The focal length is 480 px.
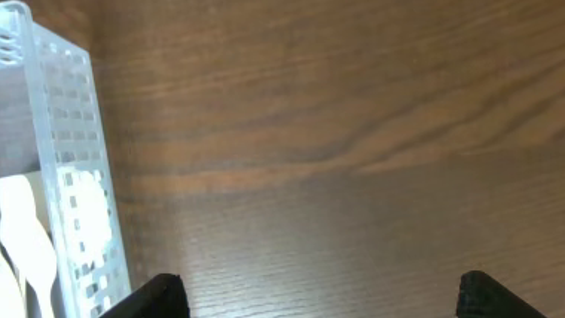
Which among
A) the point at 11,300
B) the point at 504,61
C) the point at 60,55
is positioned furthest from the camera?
the point at 11,300

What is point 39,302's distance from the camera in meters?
0.364

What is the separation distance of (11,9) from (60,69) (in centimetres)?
4.8

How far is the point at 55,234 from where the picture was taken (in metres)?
0.272

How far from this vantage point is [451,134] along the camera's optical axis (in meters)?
0.338

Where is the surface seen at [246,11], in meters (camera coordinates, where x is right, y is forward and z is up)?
(-0.026, 0.348, 0.108)

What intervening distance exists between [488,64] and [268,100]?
16.0cm

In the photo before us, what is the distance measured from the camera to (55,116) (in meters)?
0.285

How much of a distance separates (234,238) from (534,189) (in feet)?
0.717

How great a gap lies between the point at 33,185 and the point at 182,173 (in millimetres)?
104

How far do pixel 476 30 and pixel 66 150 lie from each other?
0.928 ft

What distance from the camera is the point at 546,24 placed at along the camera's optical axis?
32.9 cm

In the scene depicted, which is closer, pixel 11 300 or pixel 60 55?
pixel 60 55

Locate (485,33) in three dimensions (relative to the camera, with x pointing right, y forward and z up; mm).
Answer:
(146, 333, 90)

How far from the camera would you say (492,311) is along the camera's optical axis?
0.080 metres

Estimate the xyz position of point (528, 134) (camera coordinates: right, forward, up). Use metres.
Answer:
(0.176, 0.334, 0.018)

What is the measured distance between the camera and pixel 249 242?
355mm

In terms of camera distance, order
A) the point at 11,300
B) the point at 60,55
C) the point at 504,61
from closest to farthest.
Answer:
the point at 60,55, the point at 504,61, the point at 11,300

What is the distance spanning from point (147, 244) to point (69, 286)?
9.0cm

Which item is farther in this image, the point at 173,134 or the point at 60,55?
the point at 173,134

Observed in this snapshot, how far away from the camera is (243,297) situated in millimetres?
357

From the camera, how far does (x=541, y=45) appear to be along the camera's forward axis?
330mm
